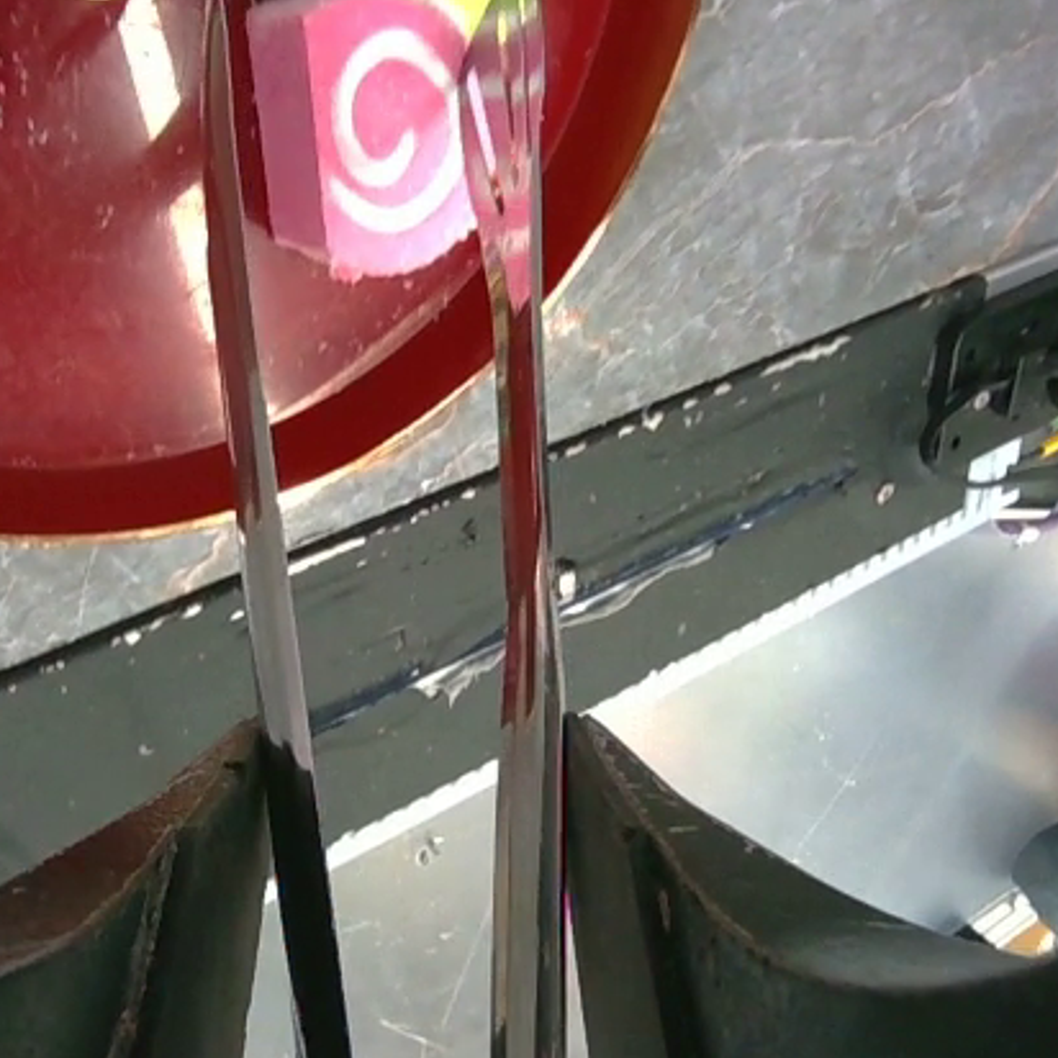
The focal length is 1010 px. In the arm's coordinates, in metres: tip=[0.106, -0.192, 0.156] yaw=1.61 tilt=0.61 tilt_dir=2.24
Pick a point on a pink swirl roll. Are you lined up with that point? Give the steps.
Pink swirl roll: at (396, 145)
Spot straight below the gripper: (140, 438)
Gap right in the picture ~ 0.057 m
Gap up in the picture ~ 0.070 m
Picture right, in the arm's axes = (cos(yaw), sin(yaw)) = (cos(1.61), sin(1.61)) = (-0.039, 0.999)
Picture up, in the arm's axes = (-sin(yaw), cos(yaw)) = (-0.999, -0.039)
Move = gap right * picture right + gap up * picture up = 0.057 * (-0.039, 0.999) + 0.070 * (-0.999, -0.039) = (-0.072, 0.054) m
Target = tip + move = (0.106, -0.192) + (-0.072, 0.054) = (0.034, -0.138) m
Length of the move = sqrt((-0.072)**2 + 0.054**2) = 0.090 m
Lined up (within 0.02 m)? 0.090 >= 0.02, so no
